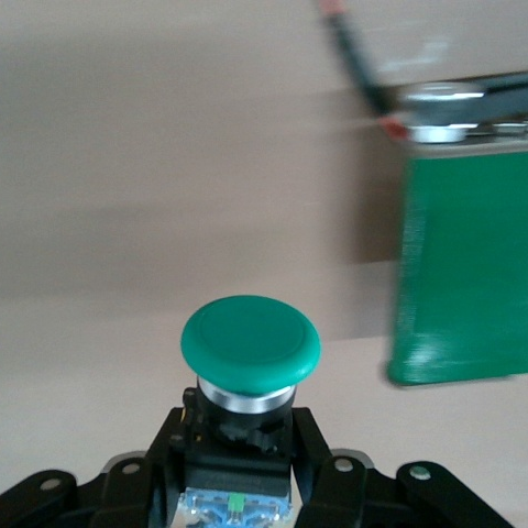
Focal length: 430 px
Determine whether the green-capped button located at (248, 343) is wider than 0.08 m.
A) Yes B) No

B)

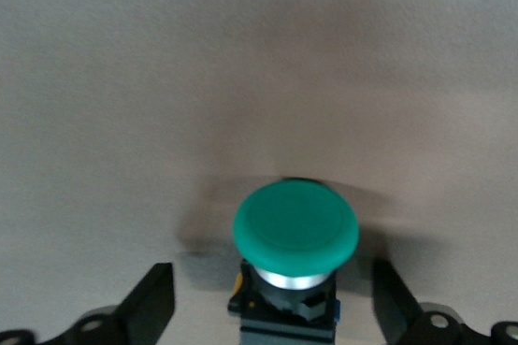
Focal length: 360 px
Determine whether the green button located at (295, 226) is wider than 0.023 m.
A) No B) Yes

B)

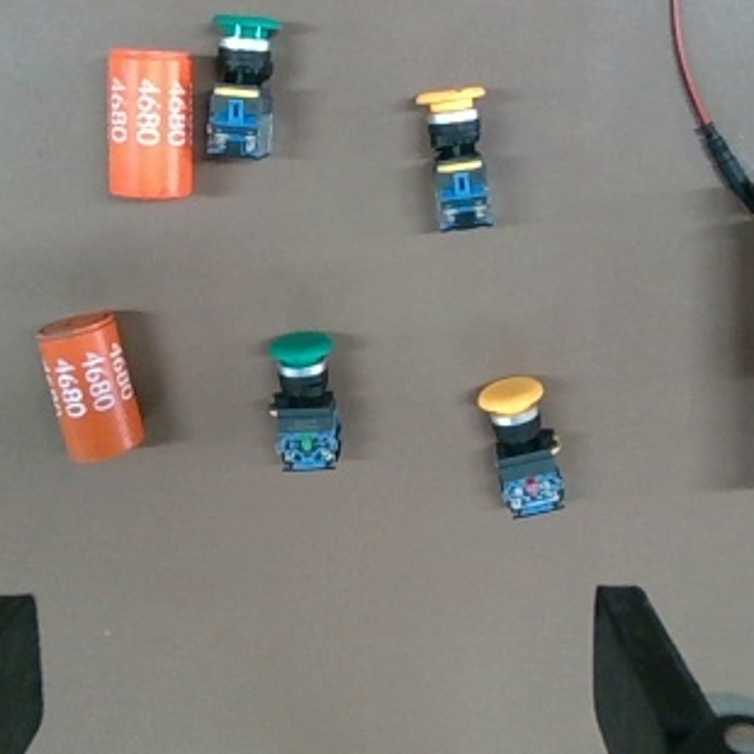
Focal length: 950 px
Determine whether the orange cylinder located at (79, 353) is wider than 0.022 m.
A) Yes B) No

A)

